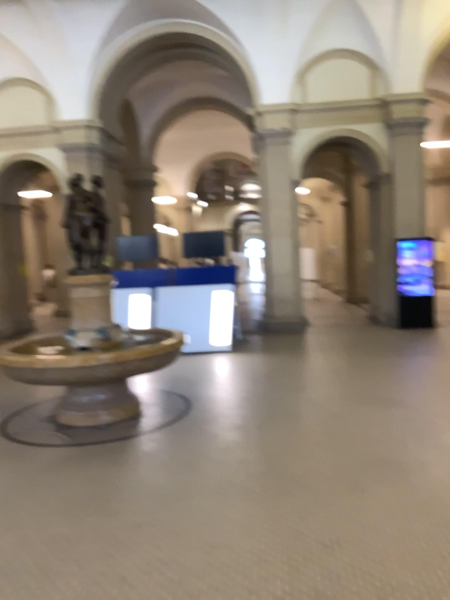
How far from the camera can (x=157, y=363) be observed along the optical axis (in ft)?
15.9

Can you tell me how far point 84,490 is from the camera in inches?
140

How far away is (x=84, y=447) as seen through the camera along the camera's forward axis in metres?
4.38

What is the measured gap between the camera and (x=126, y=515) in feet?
10.4

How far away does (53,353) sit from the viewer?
4539 mm

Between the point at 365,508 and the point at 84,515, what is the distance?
1765 mm

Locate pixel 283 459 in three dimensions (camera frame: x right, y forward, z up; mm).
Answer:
(466, 3959, -1299)

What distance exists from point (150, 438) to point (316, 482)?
1.64 meters

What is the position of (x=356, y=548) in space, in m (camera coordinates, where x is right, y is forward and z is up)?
(0.71, 2.71, -1.37)

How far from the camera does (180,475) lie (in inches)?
146

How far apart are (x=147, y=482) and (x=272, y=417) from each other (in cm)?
169

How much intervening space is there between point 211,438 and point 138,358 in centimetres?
99

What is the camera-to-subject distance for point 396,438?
14.1 ft

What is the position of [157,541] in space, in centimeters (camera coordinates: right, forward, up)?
(-38, 287, -141)

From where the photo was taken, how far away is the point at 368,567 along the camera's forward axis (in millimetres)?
2541

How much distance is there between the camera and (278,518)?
10.0 feet
